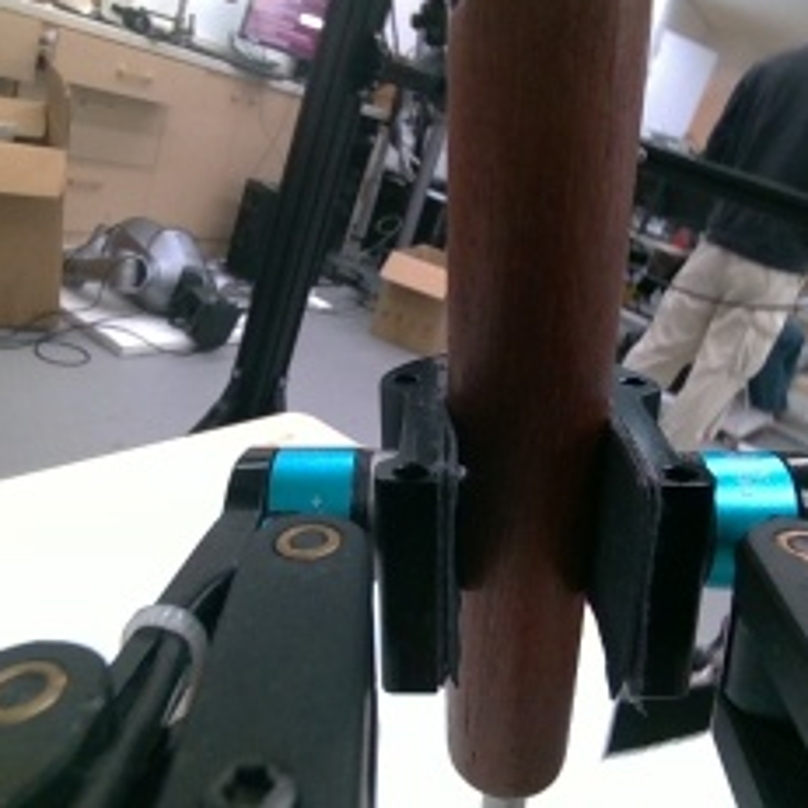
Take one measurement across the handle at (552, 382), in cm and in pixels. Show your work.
True span ≈ 1.9 cm
Opposite edges: (451, 377), (611, 386)
Span in pixels = √((611 - 451)² + (386 - 377)²) = 160 px
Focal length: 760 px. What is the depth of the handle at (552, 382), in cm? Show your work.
Distance from the camera = focal length × true span / span in pixels = 760 × 1.9 / 160 = 9.0 cm
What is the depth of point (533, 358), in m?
0.086
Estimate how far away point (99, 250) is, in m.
2.482
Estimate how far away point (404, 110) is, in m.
3.694
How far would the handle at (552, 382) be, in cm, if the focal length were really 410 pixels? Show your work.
Distance from the camera = focal length × true span / span in pixels = 410 × 1.9 / 160 = 4.9 cm
